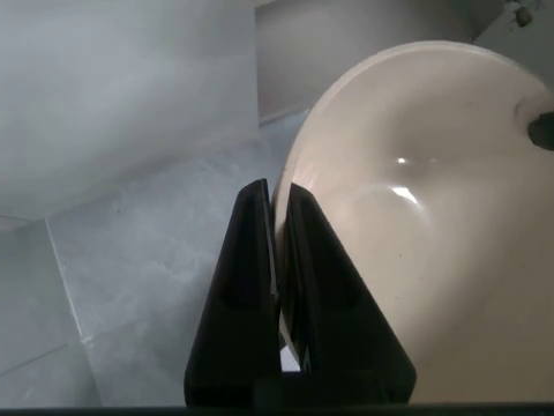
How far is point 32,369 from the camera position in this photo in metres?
0.510

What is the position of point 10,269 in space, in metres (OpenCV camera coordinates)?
(-0.403, 0.094, 0.535)

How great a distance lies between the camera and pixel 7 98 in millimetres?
262

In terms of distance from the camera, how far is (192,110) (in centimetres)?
41.8

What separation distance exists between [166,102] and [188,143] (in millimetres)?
141

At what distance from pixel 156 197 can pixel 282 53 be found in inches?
13.09

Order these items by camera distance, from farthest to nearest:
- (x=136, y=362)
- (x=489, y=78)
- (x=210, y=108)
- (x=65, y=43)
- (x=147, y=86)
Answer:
(x=136, y=362), (x=210, y=108), (x=147, y=86), (x=65, y=43), (x=489, y=78)

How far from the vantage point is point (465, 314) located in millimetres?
171

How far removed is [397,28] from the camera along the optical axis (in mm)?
599

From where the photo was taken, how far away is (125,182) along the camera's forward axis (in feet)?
1.808

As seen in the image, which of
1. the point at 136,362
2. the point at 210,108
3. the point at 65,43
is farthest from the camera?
the point at 136,362

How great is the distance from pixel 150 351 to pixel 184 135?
1.330ft

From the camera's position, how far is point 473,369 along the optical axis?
154 mm

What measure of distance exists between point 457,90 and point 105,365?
698 mm

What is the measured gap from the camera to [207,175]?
695mm

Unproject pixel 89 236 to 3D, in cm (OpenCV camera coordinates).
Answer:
(-34.6, 5.2, 66.7)

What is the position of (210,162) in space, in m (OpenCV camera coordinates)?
(-0.125, -0.085, 0.700)

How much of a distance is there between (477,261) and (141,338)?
61.8 cm

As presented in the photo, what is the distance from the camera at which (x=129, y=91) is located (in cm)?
32.9

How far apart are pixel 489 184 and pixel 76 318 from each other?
69.0 centimetres

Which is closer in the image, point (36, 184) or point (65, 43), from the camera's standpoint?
point (65, 43)

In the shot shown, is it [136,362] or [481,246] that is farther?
[136,362]

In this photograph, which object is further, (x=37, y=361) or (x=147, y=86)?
(x=37, y=361)
